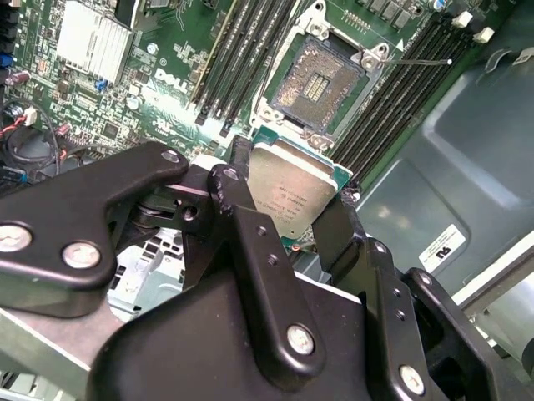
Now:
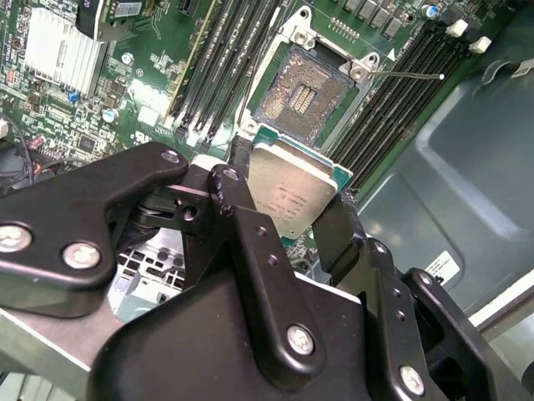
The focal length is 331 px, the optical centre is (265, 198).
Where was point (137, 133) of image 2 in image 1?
[158, 120]
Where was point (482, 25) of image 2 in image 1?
[486, 17]
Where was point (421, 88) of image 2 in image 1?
[429, 76]
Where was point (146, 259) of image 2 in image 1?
[163, 243]
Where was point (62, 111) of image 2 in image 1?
[88, 99]
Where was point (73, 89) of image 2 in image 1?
[101, 78]
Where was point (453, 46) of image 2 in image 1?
[458, 36]
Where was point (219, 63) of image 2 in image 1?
[239, 53]
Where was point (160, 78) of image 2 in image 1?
[182, 67]
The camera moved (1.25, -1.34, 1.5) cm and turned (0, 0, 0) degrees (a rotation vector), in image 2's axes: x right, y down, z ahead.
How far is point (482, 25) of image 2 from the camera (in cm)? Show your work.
Same point in image 1: (486, 17)
Lens distortion: small
With the camera's turn undone = (486, 17) rotated by (0, 0, 0) degrees = (486, 17)
Parallax in y = 17 - 25 = -8 px, too small to triangulate
Depth ~ 21.4 cm
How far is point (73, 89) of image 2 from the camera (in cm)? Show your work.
Same point in image 1: (101, 78)
Lens distortion: small
With the camera's turn undone = (101, 78) rotated by (0, 0, 0) degrees = (101, 78)
Parallax in x = 101 - 73 = 28 px
Pixels from centre = 101 - 265 = -164 px
Depth = (focal length * move right - pixels from centre * move ahead) / parallax = (331 * 1.25 - (-164) * 1.5) / 28 = (413.75 - (-246)) / 28 = 659.75 / 28 = 23.6 cm
